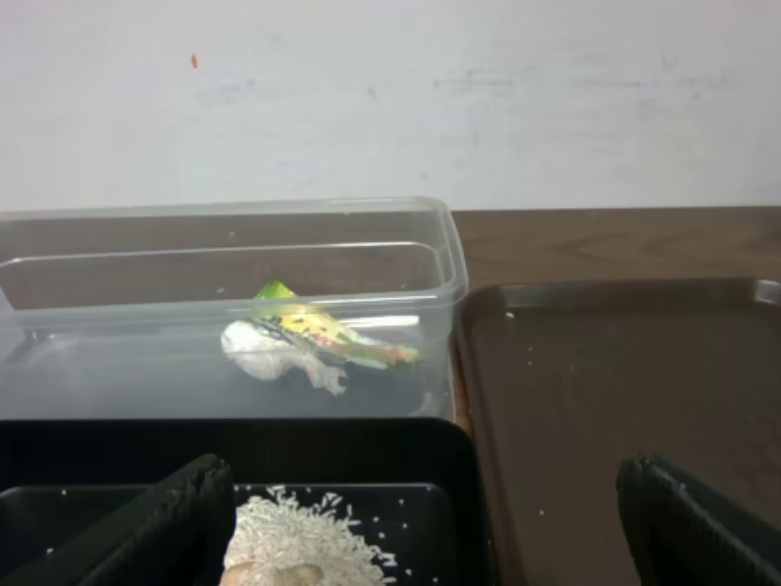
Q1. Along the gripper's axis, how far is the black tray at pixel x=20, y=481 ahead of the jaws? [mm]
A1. 140 millimetres

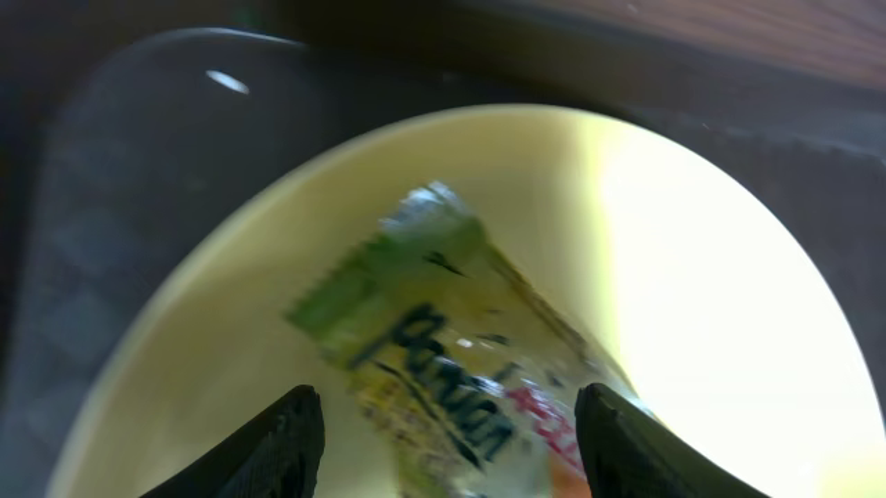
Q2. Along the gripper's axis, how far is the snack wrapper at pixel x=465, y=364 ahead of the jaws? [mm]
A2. 10 millimetres

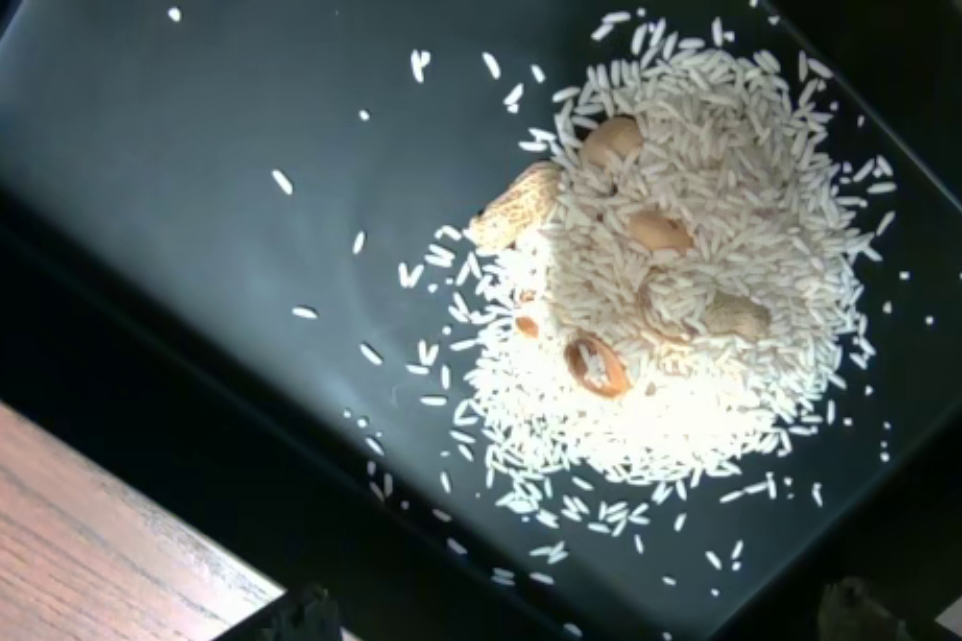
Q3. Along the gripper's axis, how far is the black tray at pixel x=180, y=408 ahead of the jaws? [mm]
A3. 82 millimetres

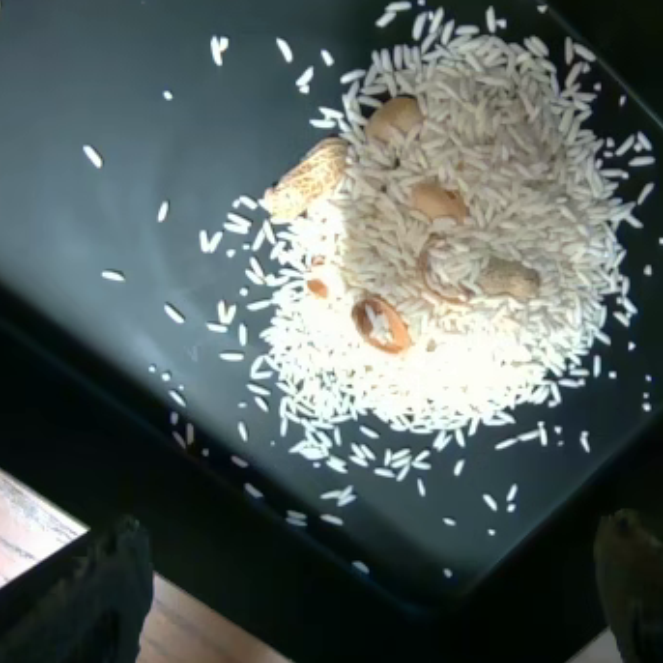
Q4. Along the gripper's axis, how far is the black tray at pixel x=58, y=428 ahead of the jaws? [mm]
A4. 73 millimetres

